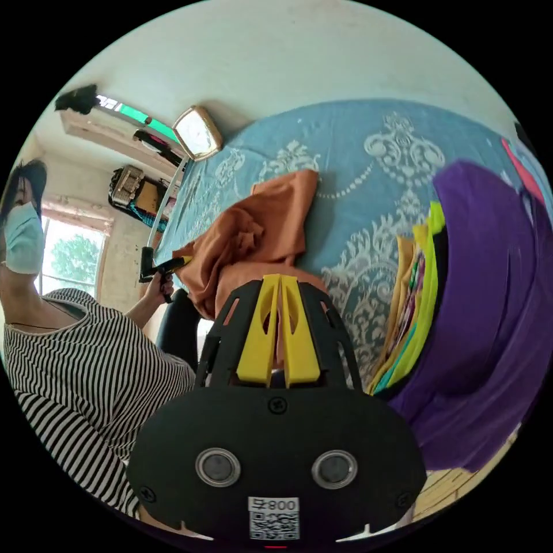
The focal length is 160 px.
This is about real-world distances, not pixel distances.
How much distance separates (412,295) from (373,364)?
0.189 metres

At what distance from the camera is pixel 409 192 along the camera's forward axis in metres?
0.314

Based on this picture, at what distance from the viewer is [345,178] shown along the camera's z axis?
42.3cm

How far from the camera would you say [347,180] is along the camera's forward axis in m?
0.420

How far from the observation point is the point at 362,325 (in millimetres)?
357

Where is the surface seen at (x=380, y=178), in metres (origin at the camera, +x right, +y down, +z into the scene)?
(0.301, -0.301, 0.361)

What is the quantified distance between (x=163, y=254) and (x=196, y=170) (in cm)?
74.8

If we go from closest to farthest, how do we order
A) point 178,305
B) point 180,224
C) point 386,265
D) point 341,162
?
point 386,265, point 341,162, point 178,305, point 180,224

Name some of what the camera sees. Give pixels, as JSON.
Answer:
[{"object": "purple garment", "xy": [489, 288]}, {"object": "clock", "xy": [198, 132]}, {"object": "window", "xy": [69, 253]}]

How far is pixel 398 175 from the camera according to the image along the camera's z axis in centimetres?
32.9

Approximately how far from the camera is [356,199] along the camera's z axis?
40.1 centimetres

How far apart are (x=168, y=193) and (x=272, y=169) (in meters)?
1.106

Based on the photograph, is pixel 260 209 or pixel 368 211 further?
pixel 260 209

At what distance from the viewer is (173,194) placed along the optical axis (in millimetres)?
2244

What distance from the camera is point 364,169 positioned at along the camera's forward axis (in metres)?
0.388

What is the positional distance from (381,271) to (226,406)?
1.360 feet

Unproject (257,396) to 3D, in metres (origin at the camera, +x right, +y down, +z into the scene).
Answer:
(-0.007, 0.040, 0.048)
